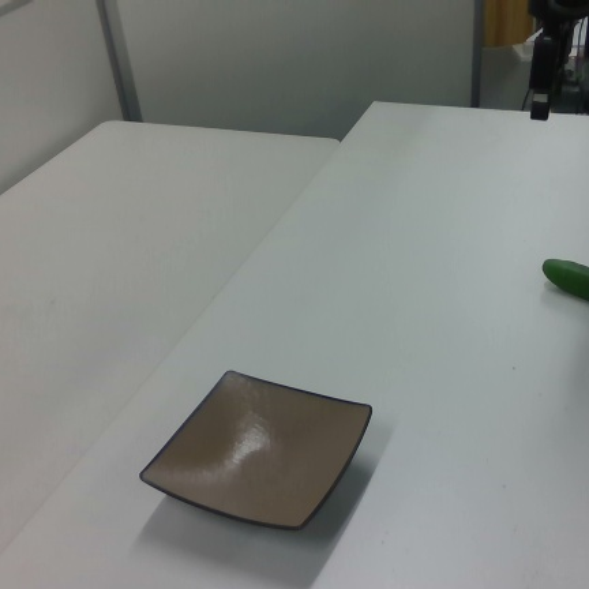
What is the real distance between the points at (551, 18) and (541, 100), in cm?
9.4
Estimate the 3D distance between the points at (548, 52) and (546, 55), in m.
0.004
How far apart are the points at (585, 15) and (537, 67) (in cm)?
8.3
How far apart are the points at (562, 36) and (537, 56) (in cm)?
5.6
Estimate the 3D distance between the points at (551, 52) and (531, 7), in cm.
6.8
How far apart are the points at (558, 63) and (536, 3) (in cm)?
7.4
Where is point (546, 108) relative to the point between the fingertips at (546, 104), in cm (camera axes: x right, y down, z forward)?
-1.2, 1.8, -4.7
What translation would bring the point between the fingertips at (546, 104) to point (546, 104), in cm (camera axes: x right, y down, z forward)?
-1.3, 1.3, -5.0
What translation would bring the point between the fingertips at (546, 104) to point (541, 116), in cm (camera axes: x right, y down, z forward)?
-1.7, 2.7, -4.4
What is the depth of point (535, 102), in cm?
101.8
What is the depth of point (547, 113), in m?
1.027
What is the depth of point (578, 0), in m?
0.961
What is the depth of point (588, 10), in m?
0.978
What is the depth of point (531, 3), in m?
0.986
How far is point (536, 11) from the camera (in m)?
0.982
